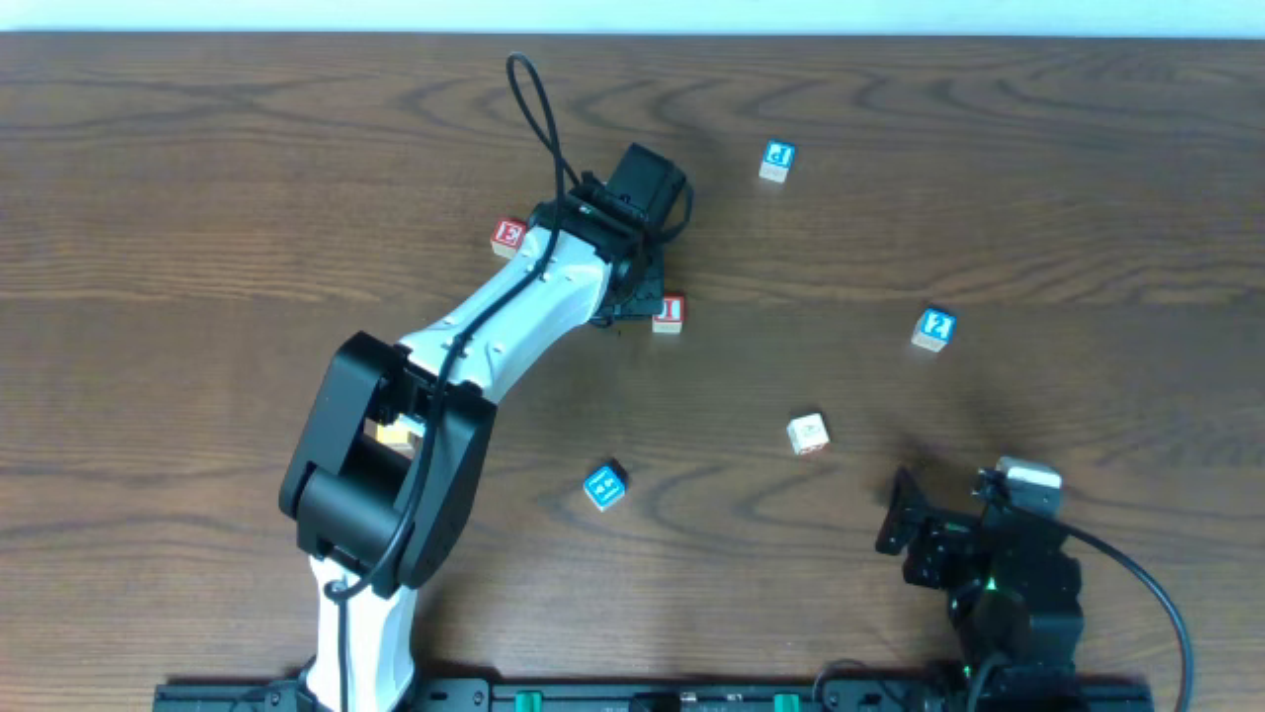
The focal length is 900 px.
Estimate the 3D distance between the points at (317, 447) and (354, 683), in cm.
21.9
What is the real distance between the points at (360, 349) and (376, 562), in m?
0.121
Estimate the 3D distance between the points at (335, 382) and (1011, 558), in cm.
45.6
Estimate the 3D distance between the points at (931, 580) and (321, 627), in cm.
47.8
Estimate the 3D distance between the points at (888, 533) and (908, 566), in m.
0.031
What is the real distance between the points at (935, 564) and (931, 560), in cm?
0.6
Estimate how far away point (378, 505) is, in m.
0.503
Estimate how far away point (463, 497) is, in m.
0.518
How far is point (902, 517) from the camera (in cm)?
73.3
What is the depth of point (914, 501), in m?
0.731
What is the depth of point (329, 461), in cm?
50.0
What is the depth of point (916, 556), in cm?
73.2
